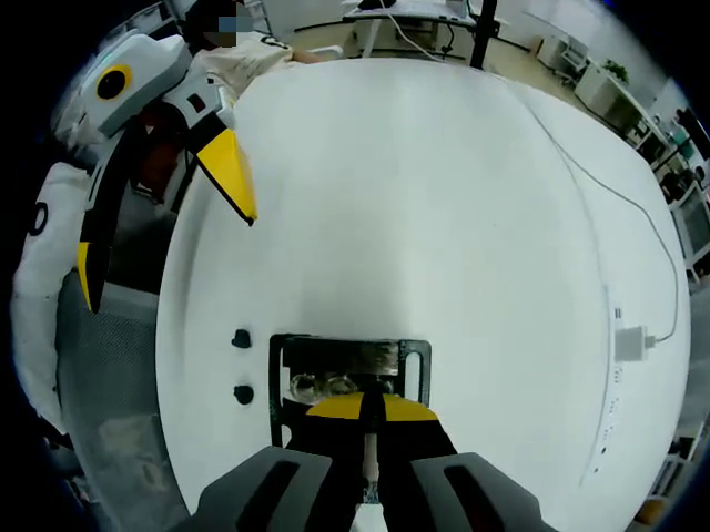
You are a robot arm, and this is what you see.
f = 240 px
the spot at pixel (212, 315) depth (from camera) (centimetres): 20.2
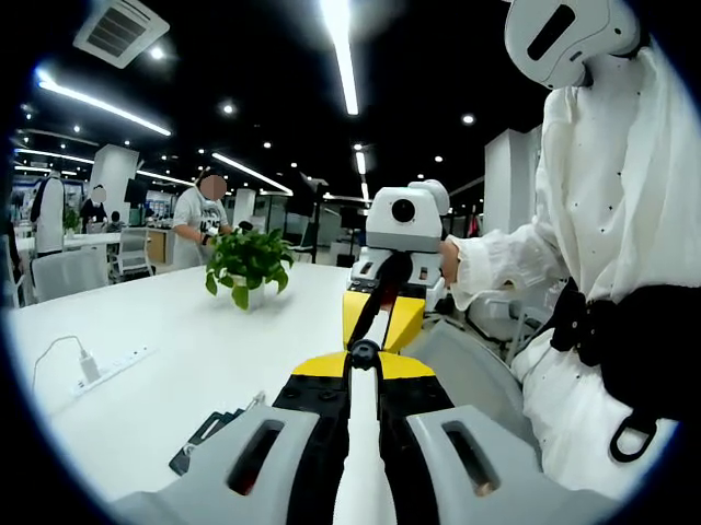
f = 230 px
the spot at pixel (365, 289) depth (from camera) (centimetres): 18.0
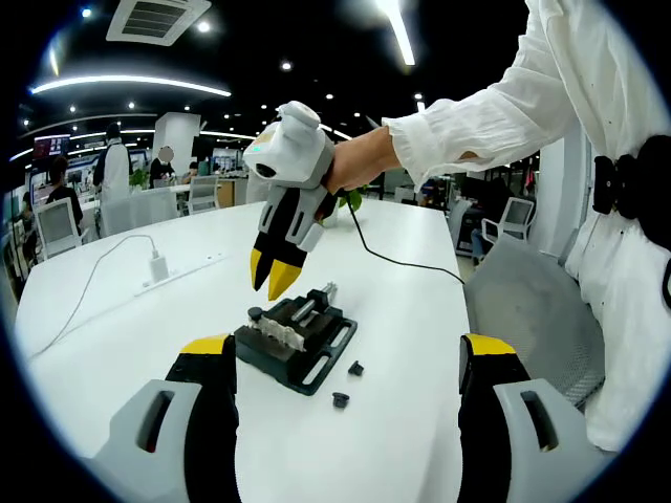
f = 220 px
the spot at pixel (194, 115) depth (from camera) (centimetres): 407.0
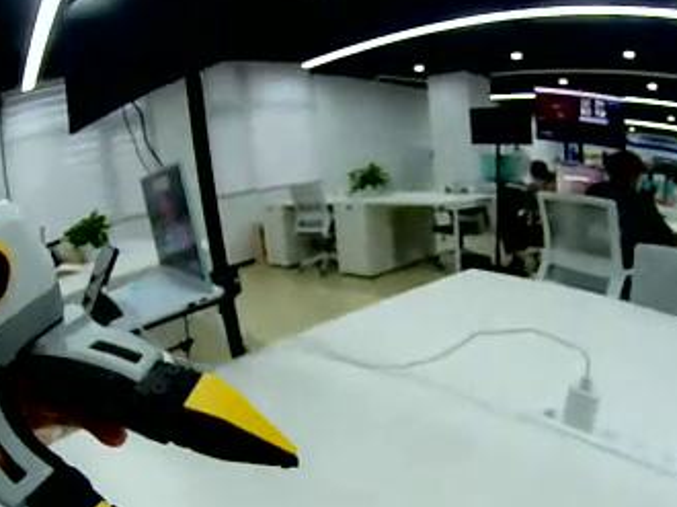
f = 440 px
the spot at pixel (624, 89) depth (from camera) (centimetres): 494.5
